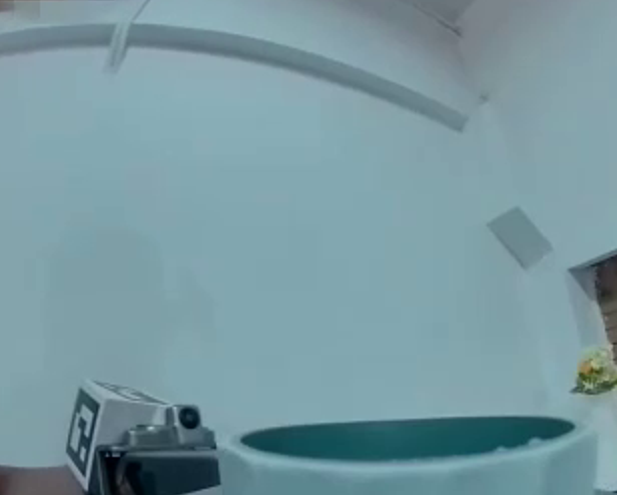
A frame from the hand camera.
Camera distance of the surface at x=507, y=123 in inches?

43.8

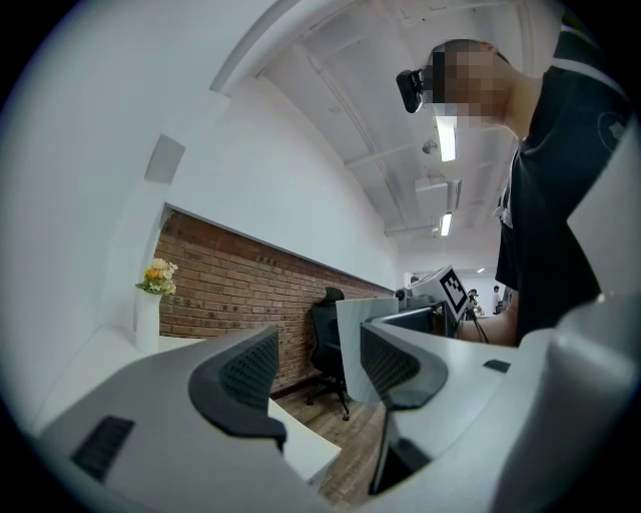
Camera distance of the surface at x=354, y=221 in inches?

85.0

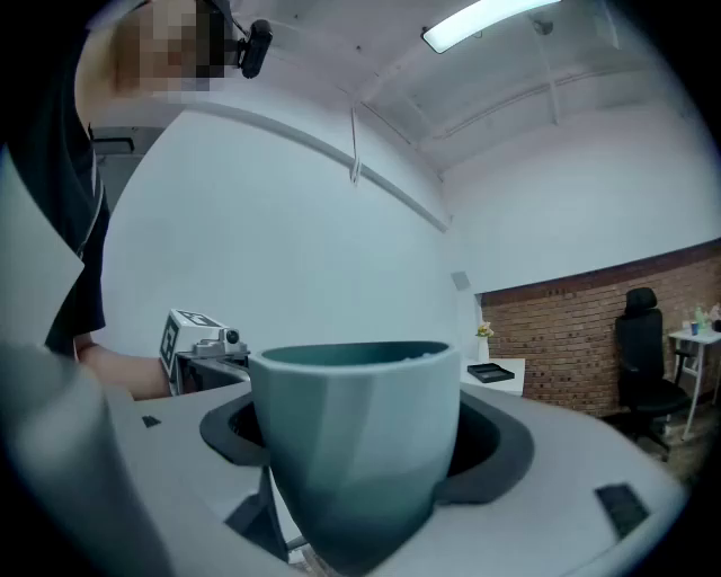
Camera distance of the surface at x=411, y=271 in inches?

45.0

